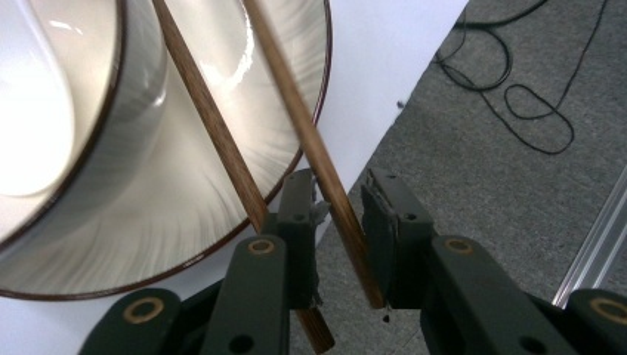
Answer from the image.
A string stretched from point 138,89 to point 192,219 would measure 6 centimetres.
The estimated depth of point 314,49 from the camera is 12 centimetres.
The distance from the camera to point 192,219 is 13 centimetres.
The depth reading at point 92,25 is 12 centimetres.
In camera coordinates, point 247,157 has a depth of 13 centimetres.
